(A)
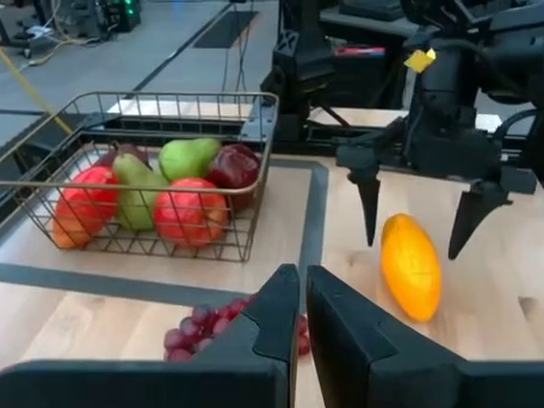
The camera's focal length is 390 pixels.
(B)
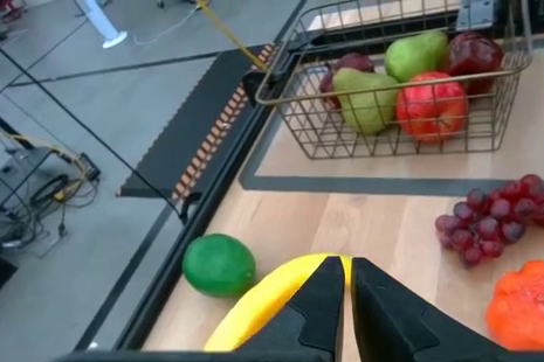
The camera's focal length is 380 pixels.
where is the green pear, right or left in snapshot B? right
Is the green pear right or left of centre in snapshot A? left
